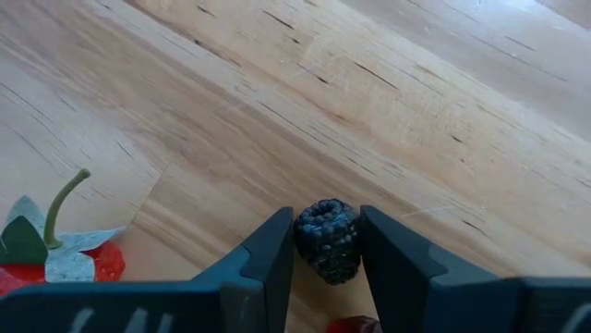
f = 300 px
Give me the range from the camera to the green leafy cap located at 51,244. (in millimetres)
approximately 83 millimetres

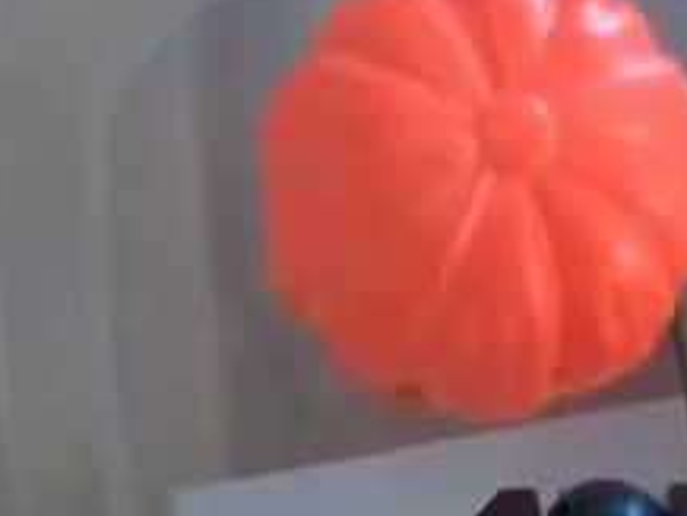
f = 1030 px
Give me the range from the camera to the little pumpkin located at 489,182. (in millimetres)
approximately 106 millimetres

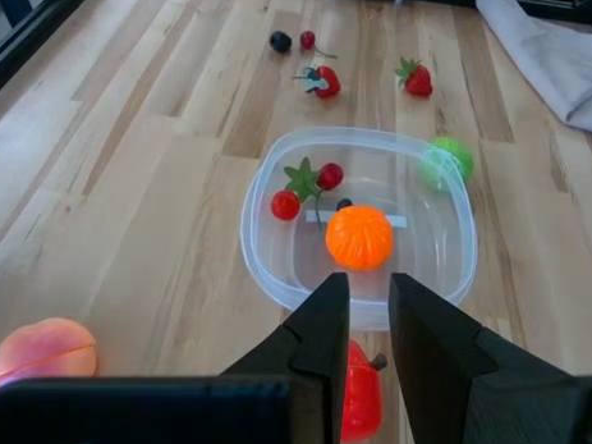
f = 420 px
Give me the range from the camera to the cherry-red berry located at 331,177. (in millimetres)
approximately 359 millimetres

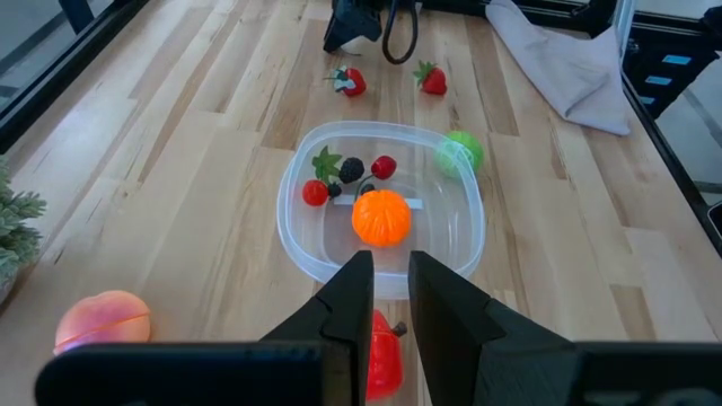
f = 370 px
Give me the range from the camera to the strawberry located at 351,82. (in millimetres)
approximately 440 millimetres

